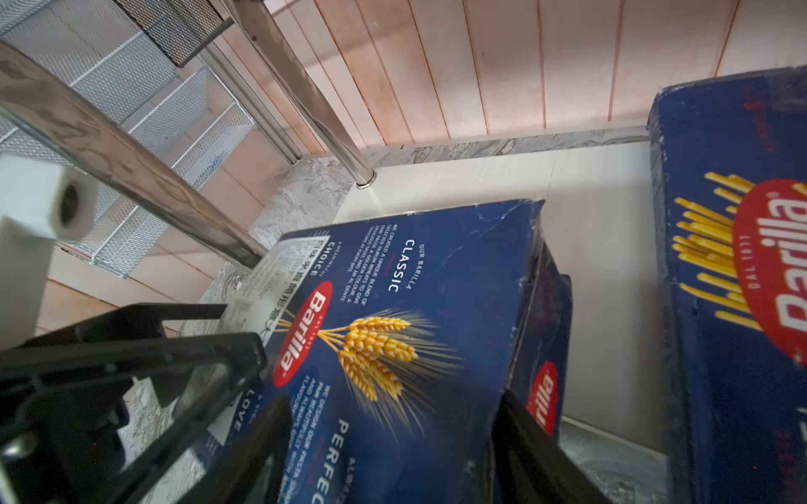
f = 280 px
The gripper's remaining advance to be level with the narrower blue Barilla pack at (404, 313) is 3 cm.
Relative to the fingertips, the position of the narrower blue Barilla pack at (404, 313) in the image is higher.
